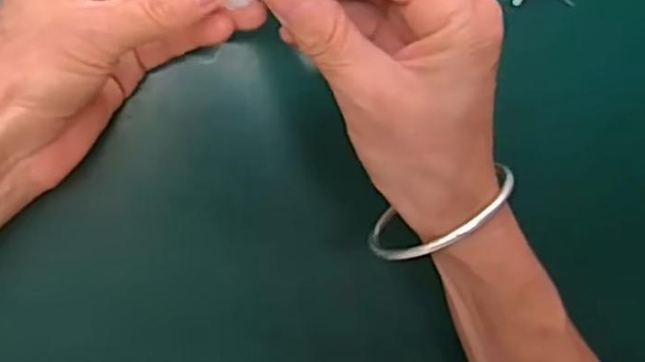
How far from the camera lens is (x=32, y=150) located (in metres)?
0.255

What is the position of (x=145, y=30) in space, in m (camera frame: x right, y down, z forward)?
(-0.065, -0.055, 0.252)

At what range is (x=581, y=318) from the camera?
0.432m

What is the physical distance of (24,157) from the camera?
0.255m

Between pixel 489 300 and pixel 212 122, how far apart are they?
14.2 cm

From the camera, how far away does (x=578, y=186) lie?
41.6 cm

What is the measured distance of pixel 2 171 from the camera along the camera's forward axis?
25.2 centimetres

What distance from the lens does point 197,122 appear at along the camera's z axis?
32.5cm

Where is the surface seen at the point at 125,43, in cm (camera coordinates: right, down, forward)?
(-7.2, -5.0, 24.9)

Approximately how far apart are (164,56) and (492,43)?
13.3cm

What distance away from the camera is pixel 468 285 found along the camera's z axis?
29.5 centimetres

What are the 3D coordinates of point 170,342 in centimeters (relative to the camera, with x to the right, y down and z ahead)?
(-7.1, 7.4, 32.7)

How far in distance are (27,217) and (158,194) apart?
58 millimetres

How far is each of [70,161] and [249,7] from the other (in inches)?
3.65

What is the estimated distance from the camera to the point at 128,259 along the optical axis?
0.321 meters

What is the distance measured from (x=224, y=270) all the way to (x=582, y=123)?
0.704 feet

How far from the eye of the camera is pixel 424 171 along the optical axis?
0.258 m

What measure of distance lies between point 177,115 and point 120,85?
35 millimetres
